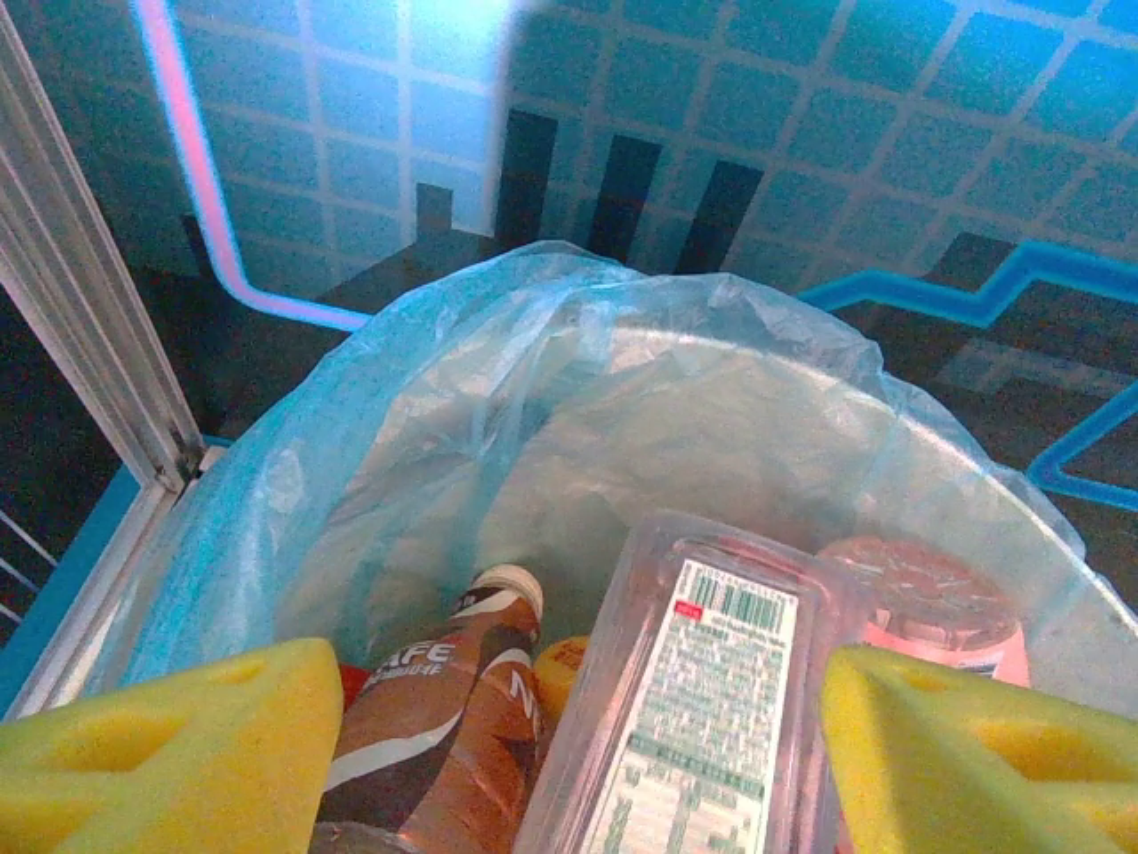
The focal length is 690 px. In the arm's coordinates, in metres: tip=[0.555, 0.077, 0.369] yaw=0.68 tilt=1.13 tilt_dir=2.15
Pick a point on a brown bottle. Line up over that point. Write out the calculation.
Brown bottle: pixel (436, 714)
Going straight down, the gripper lands at: (492, 806)
Gap right in the picture ≈ -0.017 m
Gap up in the picture ≈ 0.023 m
Picture right, in the arm's axes = (cos(yaw), sin(yaw)) = (cos(0.68), sin(0.68)) = (0.778, 0.629)
Picture up, in the arm's axes = (-sin(yaw), cos(yaw)) = (-0.629, 0.778)
Move = gap right · picture right + gap up · picture up = -0.017 · (0.778, 0.629) + 0.023 · (-0.629, 0.778) = (-0.028, 0.007) m
Target = tip + move = (0.555, 0.077) + (-0.028, 0.007) = (0.527, 0.084) m
Distance to move = √((-0.028)² + 0.007²) = 0.029 m
Lined up before moving (within 0.02 m)? 0.029 ≥ 0.02, so no
